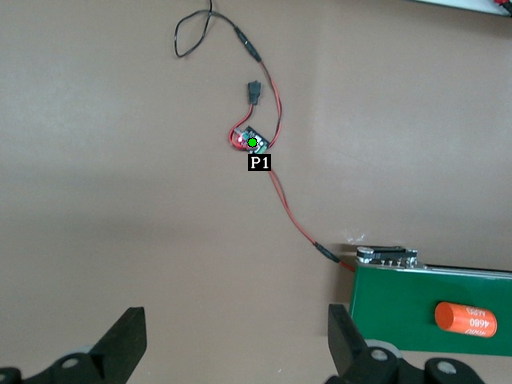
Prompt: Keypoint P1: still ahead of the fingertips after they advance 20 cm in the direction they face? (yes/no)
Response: yes

